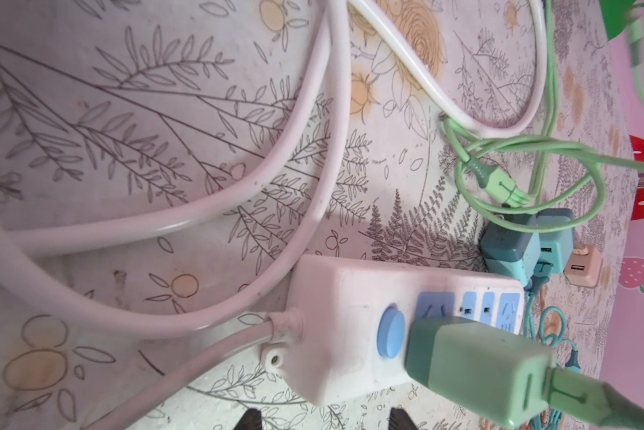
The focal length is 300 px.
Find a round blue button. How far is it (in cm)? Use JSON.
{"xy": [391, 327], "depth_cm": 11.9}
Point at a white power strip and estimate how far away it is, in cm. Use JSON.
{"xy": [335, 366], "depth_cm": 10.6}
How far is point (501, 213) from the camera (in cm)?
20.7
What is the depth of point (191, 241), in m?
0.100
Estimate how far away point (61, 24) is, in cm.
7.6
